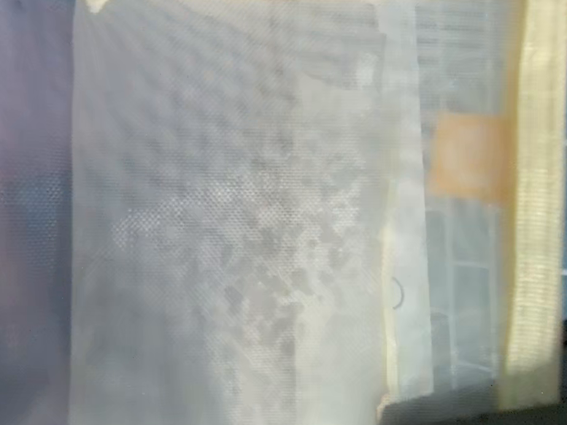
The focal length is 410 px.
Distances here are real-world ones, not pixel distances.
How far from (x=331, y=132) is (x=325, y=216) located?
0.021 metres

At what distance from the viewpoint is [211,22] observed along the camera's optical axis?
109 mm

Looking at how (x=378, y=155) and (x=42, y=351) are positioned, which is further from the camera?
(x=378, y=155)

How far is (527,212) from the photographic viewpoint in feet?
0.380

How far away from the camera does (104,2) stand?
10.4 cm

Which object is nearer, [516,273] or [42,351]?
[42,351]

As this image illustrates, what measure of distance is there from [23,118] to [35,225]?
26mm

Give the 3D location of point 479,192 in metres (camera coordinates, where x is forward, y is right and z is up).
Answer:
(0.118, 0.045, 0.004)

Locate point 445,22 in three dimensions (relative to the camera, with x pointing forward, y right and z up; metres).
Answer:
(0.114, 0.037, 0.043)

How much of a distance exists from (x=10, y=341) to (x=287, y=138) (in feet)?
0.282

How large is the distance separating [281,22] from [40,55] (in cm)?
6.4

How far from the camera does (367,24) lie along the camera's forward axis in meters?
0.113

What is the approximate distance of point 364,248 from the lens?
12.0 centimetres

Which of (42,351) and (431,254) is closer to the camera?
(42,351)

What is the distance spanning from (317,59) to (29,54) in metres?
0.075

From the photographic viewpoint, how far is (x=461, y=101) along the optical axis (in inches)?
4.60

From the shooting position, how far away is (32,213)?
0.094m

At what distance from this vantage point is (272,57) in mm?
111

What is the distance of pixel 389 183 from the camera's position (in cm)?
11.9

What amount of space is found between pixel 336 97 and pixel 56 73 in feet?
0.244

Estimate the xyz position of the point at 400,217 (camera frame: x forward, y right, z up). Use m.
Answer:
(0.121, 0.028, -0.001)
